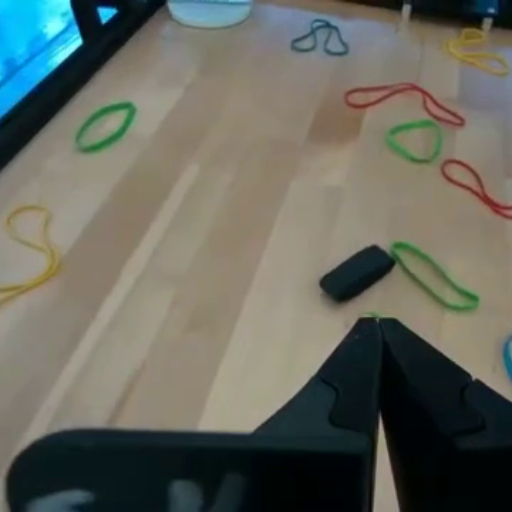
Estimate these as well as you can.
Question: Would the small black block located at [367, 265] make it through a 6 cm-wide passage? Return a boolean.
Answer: True

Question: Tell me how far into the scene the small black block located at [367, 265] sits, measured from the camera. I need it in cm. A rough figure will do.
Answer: Somewhere near 33 cm.

